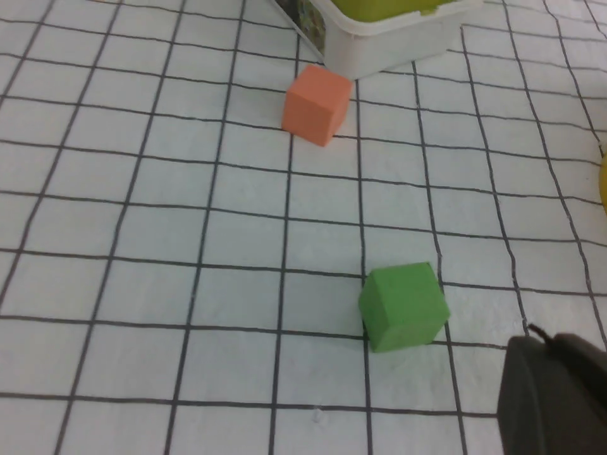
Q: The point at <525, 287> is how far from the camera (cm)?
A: 35.1
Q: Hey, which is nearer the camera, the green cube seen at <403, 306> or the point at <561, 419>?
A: point at <561, 419>
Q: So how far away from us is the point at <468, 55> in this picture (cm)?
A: 49.5
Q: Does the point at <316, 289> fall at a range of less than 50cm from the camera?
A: yes
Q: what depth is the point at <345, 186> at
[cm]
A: 38.2
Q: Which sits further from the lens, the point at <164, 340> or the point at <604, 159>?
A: point at <604, 159>
